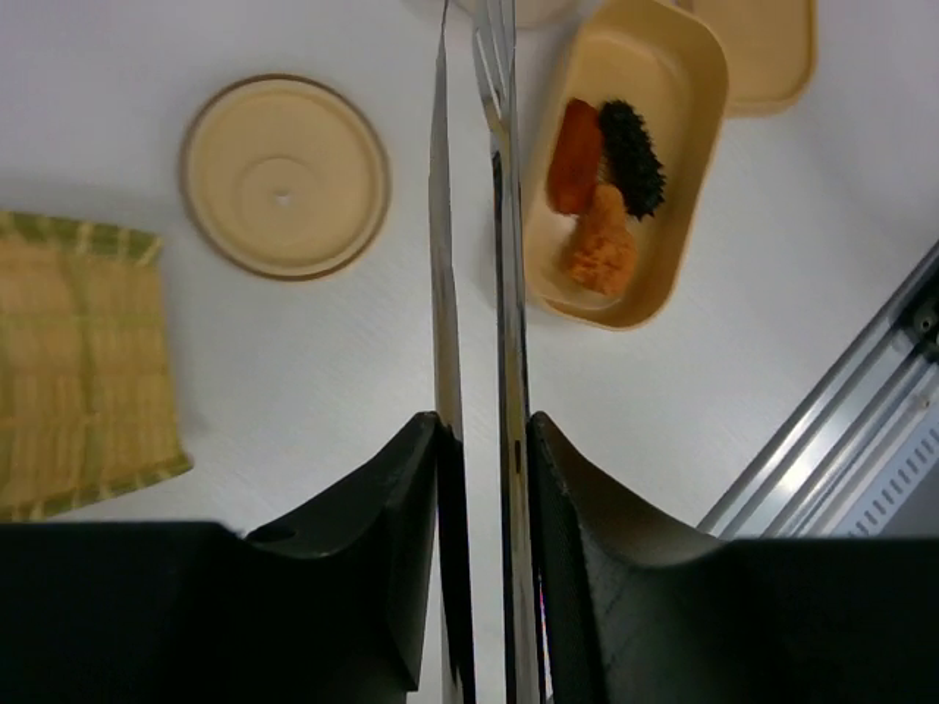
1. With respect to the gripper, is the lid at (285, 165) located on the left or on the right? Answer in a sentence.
To reach the lid at (285, 165), the hand has to go left.
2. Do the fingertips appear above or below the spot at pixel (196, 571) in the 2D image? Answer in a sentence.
In the 2D image, the fingertips are above the spot at pixel (196, 571).
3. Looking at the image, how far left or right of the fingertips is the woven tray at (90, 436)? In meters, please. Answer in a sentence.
For the fingers to line up with the woven tray at (90, 436), the hand should shift 0.205 meters to the left.
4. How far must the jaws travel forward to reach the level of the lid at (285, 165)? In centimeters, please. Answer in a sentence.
Measured along the approach axis, the fingertips are short of the lid at (285, 165) by 20.0 centimeters.
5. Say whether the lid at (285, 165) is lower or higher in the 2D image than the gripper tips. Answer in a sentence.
The lid at (285, 165) is higher in the 2D image.
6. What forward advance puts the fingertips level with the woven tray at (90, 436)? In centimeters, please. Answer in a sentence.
The axial distance from the jaws to the woven tray at (90, 436) is 7.5 centimeters.
